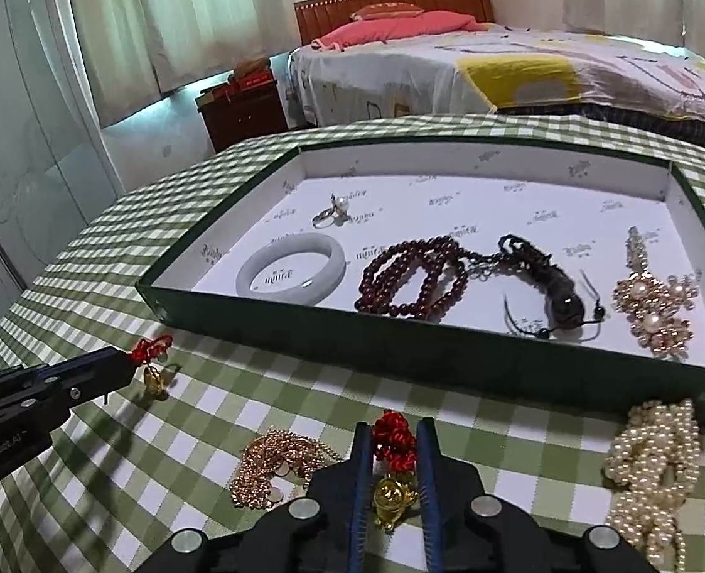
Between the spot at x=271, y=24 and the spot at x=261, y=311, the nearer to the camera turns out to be the spot at x=261, y=311.
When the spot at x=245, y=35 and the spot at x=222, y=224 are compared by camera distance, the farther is the spot at x=245, y=35.
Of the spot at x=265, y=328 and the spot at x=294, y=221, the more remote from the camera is the spot at x=294, y=221.
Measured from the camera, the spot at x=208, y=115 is 191.2 cm away.
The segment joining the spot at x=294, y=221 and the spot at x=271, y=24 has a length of 231.8 cm.
